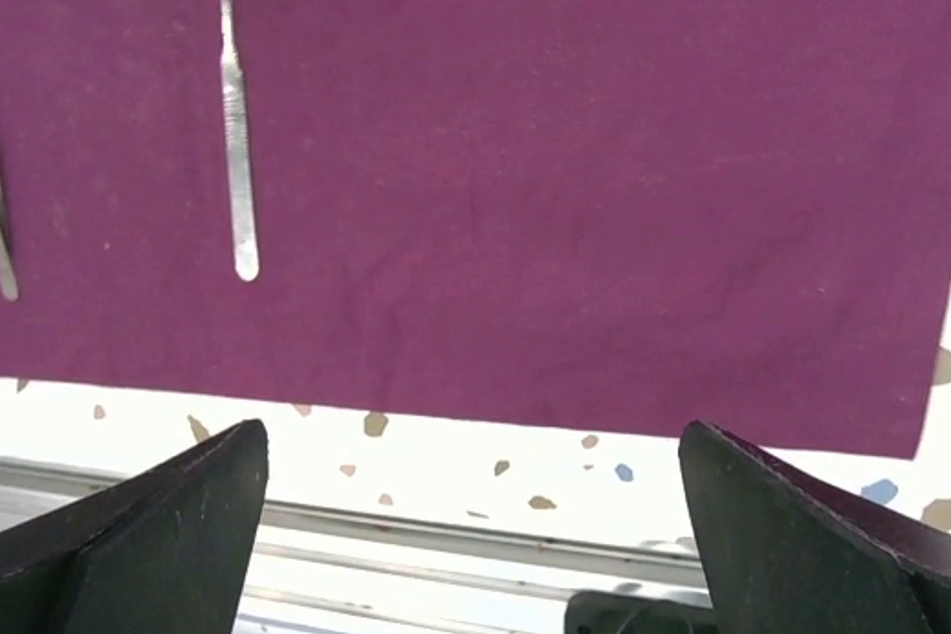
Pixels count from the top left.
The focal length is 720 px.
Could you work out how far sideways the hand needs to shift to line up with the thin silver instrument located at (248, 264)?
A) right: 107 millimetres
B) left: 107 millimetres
B

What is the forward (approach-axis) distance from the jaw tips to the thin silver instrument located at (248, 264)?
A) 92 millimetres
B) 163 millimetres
B

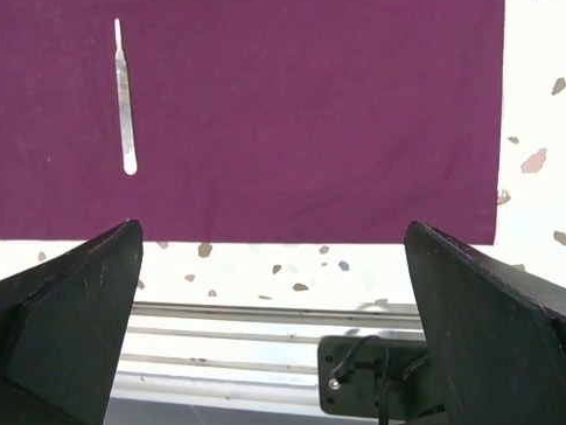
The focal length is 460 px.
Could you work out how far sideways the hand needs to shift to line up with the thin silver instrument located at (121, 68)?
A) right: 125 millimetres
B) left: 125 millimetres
B

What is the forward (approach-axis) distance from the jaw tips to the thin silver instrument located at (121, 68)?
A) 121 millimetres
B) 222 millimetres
B

